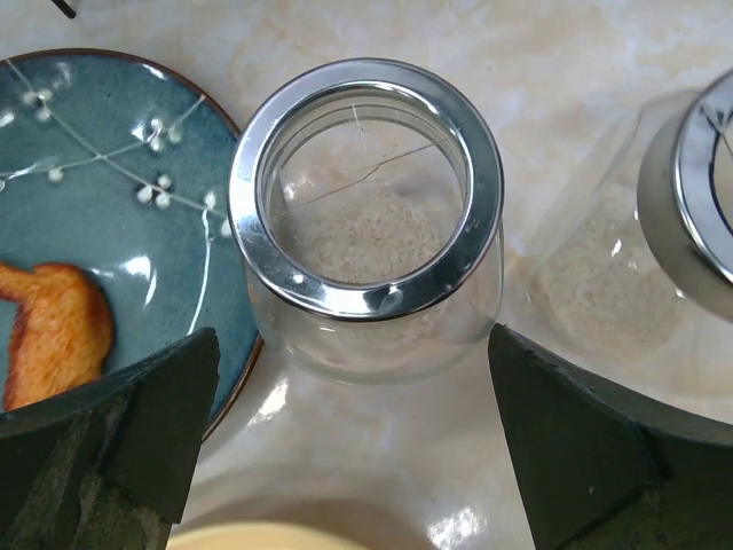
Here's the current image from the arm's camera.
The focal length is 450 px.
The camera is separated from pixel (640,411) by 3.2 in.
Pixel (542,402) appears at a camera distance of 4.2 in.
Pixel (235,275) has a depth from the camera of 7.7 in.
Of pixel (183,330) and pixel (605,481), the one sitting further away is pixel (183,330).
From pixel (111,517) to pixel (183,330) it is 4.8 in.
